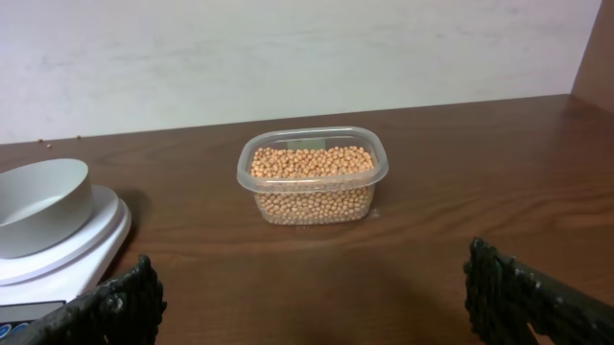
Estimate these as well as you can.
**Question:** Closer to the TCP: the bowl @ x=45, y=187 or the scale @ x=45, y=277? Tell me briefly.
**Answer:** The scale is the closer one.

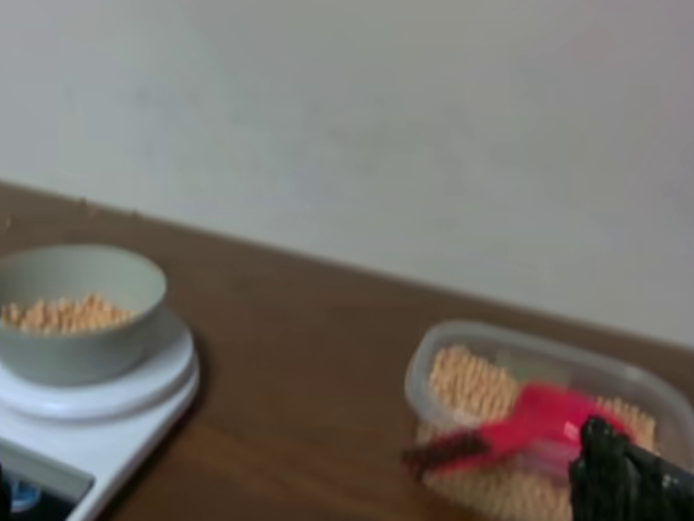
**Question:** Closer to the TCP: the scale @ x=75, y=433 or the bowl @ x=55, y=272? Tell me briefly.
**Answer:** The scale is the closer one.

